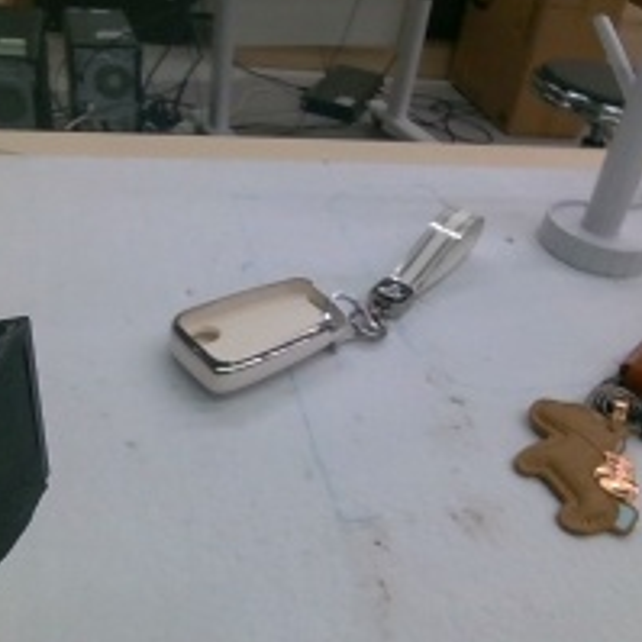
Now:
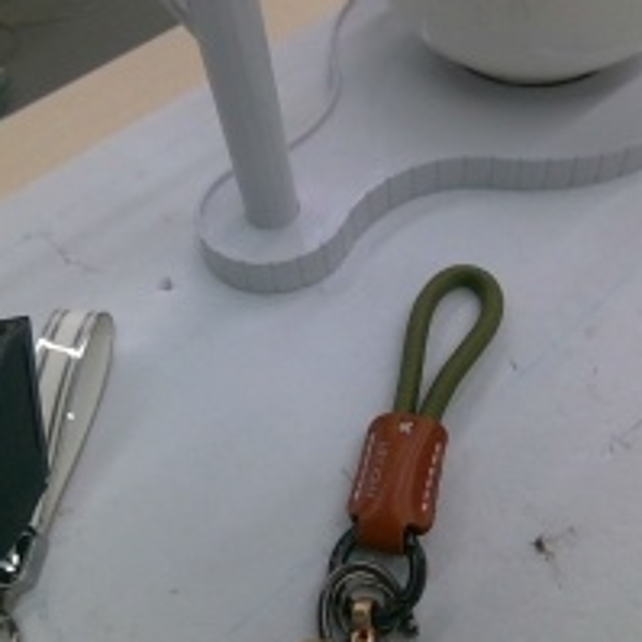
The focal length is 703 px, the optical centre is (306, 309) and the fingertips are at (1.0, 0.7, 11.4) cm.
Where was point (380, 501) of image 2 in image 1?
out of view
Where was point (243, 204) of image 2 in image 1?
[583, 217]
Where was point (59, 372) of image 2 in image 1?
[441, 241]
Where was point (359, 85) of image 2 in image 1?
out of view
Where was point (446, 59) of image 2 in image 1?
out of view
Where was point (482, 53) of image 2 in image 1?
out of view
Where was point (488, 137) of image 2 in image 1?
out of view
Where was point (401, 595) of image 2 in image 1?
out of view
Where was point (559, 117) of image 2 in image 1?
out of view
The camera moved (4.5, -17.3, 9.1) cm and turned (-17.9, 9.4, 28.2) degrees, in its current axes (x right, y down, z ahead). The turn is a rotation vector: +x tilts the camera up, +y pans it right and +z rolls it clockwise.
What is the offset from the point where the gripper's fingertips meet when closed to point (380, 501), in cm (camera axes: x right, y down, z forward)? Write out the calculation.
In image 1: out of view, so can't triangulate
Depth by eye ≈ 19.1 cm
Right of the camera = (x − centre x) × depth ÷ focal length = (380 − 306) × 19.1 ÷ 703 = 2.0 cm
Down from the camera = (y − centre y) × depth ÷ focal length = (501 − 309) × 19.1 ÷ 703 = 5.2 cm
Offset = (right, down, depth) − fingertips = (2.0, 5.2, 19.1) − (1.0, 0.7, 11.4) = (1.0, 4.5, 7.7) cm
Between the fingers? no
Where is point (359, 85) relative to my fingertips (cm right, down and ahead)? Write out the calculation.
In image 1: out of view, so can't triangulate
Depth by eye ≈ 29.8 cm
Right of the camera = (x − centre x) × depth ÷ focal length = (359 − 306) × 29.8 ÷ 703 = 2.2 cm
Down from the camera = (y − centre y) × depth ÷ focal length = (85 − 309) × 29.8 ÷ 703 = -9.5 cm
Offset = (right, down, depth) − fingertips = (2.2, -9.5, 29.8) − (1.0, 0.7, 11.4) = (1.2, -10.2, 18.4) cm
Between the fingers? no
